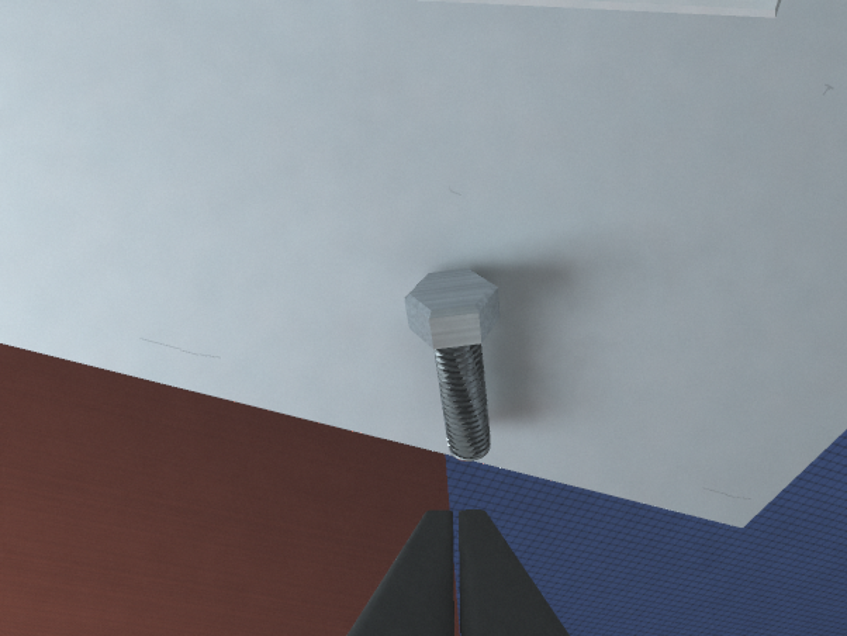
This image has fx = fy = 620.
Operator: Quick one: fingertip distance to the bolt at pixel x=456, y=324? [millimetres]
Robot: It measures 79 mm.
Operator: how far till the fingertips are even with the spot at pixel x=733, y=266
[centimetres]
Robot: Roughly 10.9 cm.
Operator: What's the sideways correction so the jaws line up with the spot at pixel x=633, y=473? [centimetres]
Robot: Maybe 7.7 cm to the right.
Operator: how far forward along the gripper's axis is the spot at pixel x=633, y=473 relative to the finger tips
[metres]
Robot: Around 0.105 m to go.
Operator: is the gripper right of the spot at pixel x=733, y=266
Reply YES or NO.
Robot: NO
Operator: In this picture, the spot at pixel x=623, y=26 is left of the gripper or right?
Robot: The answer is right.
